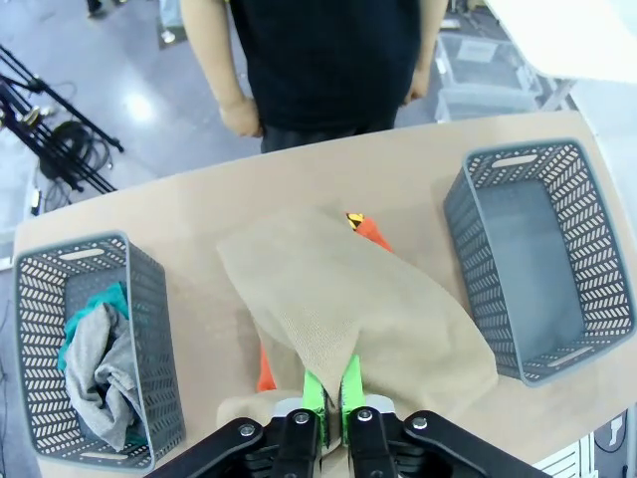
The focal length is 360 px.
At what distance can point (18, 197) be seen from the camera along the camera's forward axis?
1.417 meters

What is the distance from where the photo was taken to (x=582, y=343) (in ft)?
1.404

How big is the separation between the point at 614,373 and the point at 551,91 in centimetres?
165.4

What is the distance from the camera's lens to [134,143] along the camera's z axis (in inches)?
60.53

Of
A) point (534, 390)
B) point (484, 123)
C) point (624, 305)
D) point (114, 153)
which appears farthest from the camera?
point (114, 153)

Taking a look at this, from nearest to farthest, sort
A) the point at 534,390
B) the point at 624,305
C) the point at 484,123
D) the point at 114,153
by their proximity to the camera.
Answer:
the point at 624,305
the point at 534,390
the point at 484,123
the point at 114,153

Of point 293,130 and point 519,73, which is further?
point 519,73

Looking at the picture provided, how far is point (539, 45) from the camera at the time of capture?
0.631 meters

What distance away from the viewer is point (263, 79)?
57.5 cm

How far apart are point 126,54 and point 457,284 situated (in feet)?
7.235

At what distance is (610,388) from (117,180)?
1.902 metres

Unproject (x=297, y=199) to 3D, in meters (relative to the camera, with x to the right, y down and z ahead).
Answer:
(-0.040, -0.084, 0.537)

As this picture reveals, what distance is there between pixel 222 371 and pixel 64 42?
8.987 ft

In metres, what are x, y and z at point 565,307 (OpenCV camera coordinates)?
(0.394, 0.085, 0.489)

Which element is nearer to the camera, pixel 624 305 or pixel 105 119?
pixel 624 305

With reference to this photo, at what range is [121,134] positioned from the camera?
5.096ft

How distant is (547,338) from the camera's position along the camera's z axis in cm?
47.9

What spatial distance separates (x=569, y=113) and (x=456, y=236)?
0.413 meters

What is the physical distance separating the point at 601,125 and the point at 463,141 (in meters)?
1.568

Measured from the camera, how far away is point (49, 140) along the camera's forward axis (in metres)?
1.334

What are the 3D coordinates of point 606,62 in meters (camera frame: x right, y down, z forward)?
(0.737, -0.501, 0.624)

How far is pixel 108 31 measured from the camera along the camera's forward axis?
5.782 feet

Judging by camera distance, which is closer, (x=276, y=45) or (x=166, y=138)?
(x=276, y=45)
